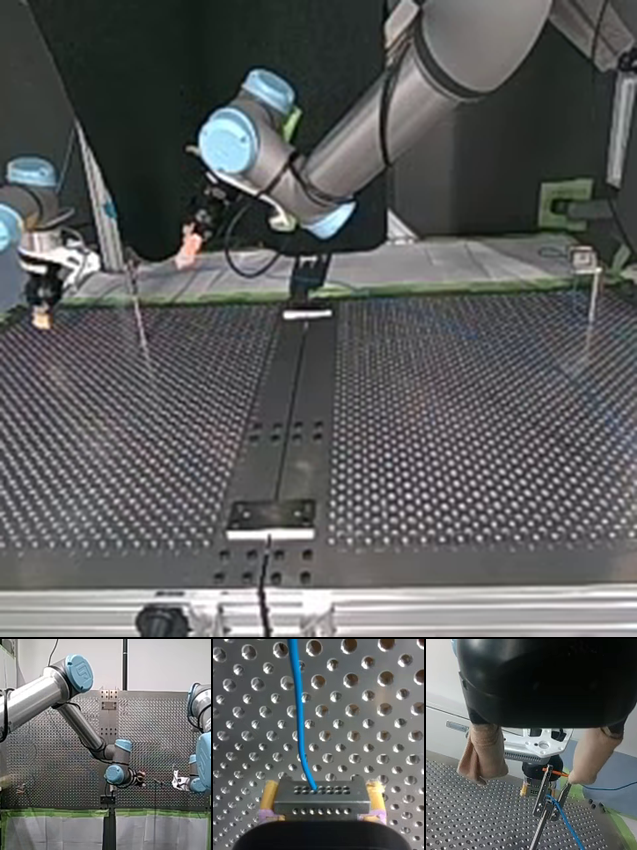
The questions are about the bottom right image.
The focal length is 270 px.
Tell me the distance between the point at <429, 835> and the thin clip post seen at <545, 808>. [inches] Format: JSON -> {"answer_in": 7.3}
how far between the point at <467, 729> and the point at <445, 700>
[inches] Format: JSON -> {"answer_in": 8.3}
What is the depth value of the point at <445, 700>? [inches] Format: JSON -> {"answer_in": 47.9}
